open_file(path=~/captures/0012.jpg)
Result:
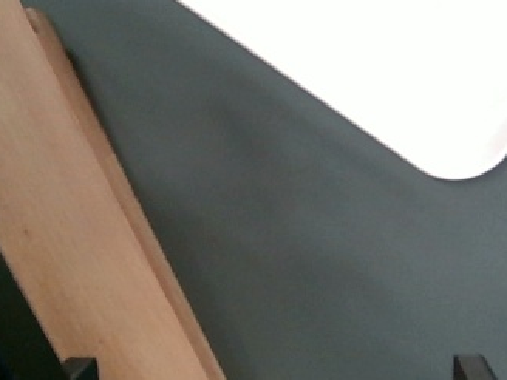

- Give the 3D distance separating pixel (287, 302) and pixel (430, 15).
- 207 mm
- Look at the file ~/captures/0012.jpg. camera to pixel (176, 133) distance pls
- 392 mm
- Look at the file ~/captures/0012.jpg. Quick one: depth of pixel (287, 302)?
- 408 mm
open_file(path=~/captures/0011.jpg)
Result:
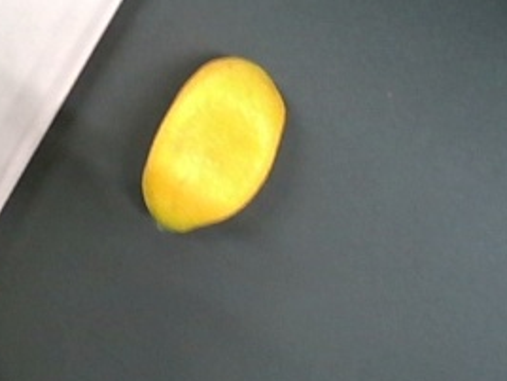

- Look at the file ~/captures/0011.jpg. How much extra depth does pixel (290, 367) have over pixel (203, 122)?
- 69 mm
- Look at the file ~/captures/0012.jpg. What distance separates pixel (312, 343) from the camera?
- 413 mm
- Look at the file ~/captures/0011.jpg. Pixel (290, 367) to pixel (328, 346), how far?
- 23 mm
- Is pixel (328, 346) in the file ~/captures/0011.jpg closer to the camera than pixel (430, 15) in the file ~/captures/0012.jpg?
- no
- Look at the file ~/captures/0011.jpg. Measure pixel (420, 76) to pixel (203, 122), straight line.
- 110 mm
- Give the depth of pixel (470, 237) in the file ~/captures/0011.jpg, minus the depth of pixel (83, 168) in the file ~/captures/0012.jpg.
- 181 mm
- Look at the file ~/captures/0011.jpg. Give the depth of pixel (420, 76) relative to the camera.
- 366 mm
